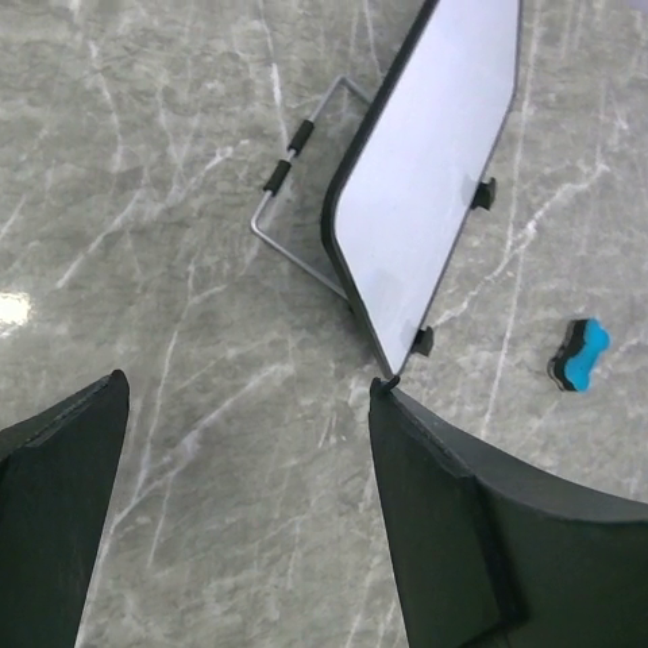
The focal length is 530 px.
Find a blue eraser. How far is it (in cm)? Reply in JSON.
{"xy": [586, 340], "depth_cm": 50.1}
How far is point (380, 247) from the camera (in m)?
0.287
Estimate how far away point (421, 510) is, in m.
0.100
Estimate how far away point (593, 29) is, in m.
0.565
